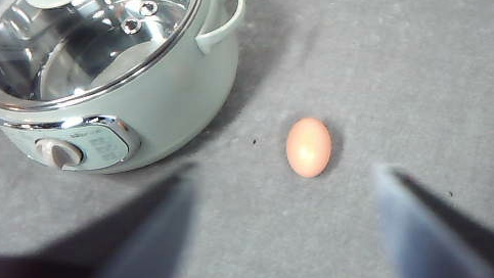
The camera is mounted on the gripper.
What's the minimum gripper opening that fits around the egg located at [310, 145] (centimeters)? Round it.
roughly 4cm
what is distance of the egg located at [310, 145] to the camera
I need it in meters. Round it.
roughly 0.42m
